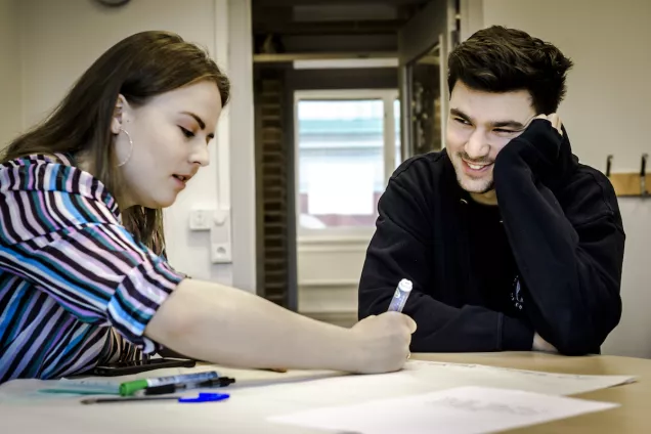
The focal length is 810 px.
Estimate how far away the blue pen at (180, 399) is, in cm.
94.8
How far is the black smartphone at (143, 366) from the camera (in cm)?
127.5
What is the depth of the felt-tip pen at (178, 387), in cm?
102.5
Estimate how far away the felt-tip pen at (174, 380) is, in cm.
100.8
